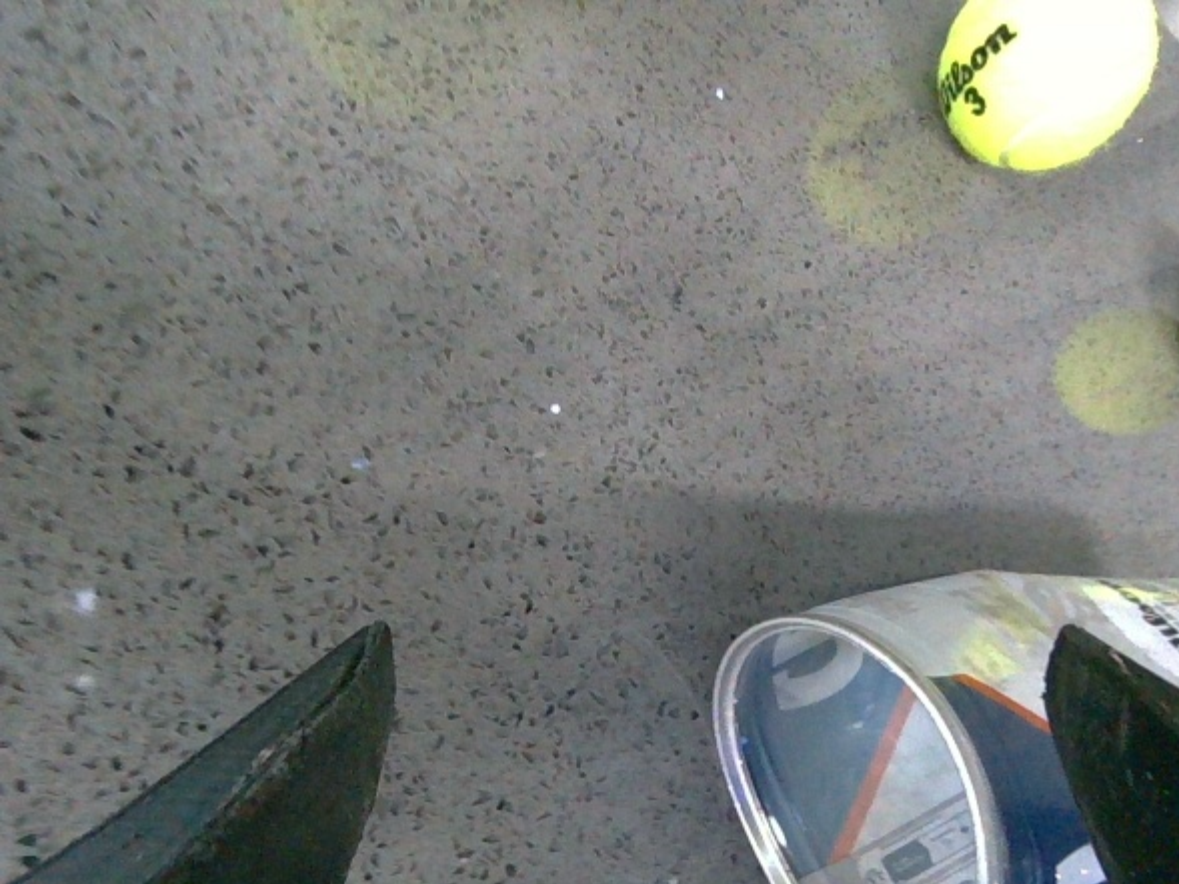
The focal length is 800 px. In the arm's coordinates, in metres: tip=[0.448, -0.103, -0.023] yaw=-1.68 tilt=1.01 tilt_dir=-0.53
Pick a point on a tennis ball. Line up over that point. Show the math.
Tennis ball: pixel (1043, 79)
Where the gripper would land: (474, 703)
Gap right in the picture ≈ 0.150 m
Gap up in the picture ≈ 0.202 m
Picture right, in the arm's axes = (cos(yaw), sin(yaw)) = (cos(-1.68), sin(-1.68)) = (-0.109, -0.994)
Picture up, in the arm's axes = (-sin(yaw), cos(yaw)) = (0.994, -0.109)
Move = gap right × picture right + gap up × picture up = 0.150 × (-0.109, -0.994) + 0.202 × (0.994, -0.109) = (0.184, -0.171) m
Goal = tip + move = (0.448, -0.103) + (0.184, -0.171) = (0.632, -0.274) m
Distance to move = √(0.184² + (-0.171)²) = 0.251 m
Lined up before moving (within 0.02 m)? 0.251 ≥ 0.02, so no
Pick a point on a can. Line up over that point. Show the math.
Can: pixel (837, 799)
Where the gripper would land: (474, 703)
Gap right in the picture ≈ 0.089 m
Gap up in the picture ≈ -0.017 m
Picture right, in the arm's axes = (cos(yaw), sin(yaw)) = (cos(-1.68), sin(-1.68)) = (-0.109, -0.994)
Picture up, in the arm's axes = (-sin(yaw), cos(yaw)) = (0.994, -0.109)
Move = gap right × picture right + gap up × picture up = 0.089 × (-0.109, -0.994) + (-0.017) × (0.994, -0.109) = (-0.027, -0.087) m
Goal = tip + move = (0.448, -0.103) + (-0.027, -0.087) = (0.421, -0.190) m
Distance to move = √((-0.027)² + (-0.087)²) = 0.091 m
Lined up before moving (within 0.02 m)? 0.091 ≥ 0.02, so no
